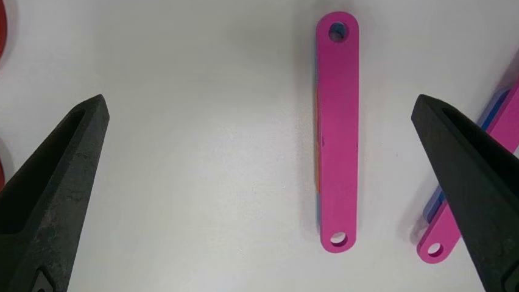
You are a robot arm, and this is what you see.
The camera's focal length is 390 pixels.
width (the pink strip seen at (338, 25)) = 0.021 m
